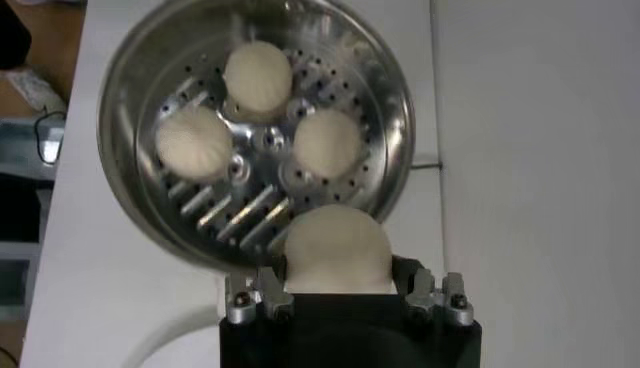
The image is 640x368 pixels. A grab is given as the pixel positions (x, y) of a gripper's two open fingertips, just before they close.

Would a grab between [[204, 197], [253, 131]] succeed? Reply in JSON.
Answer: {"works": false, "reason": "slips"}

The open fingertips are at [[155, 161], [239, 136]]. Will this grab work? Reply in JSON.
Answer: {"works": true}

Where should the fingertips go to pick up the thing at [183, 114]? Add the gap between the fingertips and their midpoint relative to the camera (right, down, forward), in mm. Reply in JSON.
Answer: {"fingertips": [[160, 171], [233, 122]], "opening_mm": 90, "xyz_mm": [-133, -41, 345]}

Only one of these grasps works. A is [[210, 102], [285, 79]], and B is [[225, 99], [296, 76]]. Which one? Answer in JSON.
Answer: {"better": "B", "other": "finger_hits_object"}

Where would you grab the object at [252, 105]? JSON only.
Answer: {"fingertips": [[218, 83], [298, 80]]}

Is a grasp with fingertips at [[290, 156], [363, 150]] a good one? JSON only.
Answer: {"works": true}

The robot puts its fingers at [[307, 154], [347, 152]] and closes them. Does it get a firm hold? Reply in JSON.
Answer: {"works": false, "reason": "too_narrow"}

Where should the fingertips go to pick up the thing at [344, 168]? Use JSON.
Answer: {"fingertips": [[291, 127], [361, 164]]}

